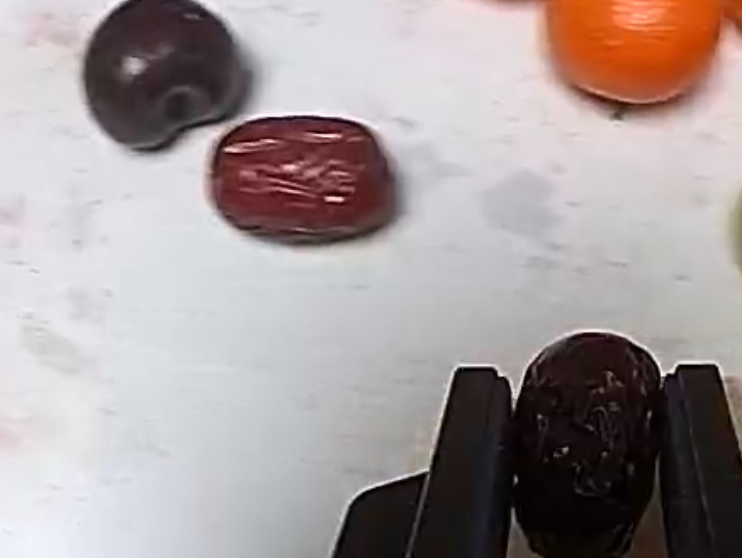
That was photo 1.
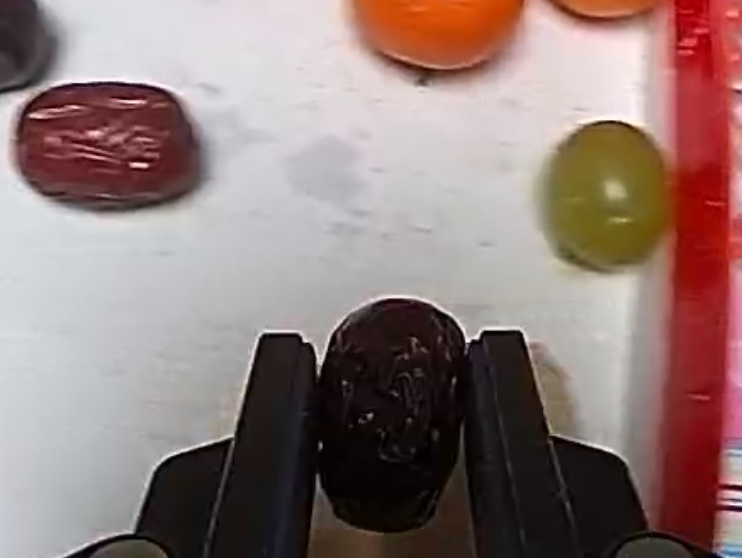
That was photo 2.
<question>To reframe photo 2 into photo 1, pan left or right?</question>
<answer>Left</answer>
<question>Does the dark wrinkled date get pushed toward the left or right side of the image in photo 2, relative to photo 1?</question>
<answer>Left</answer>
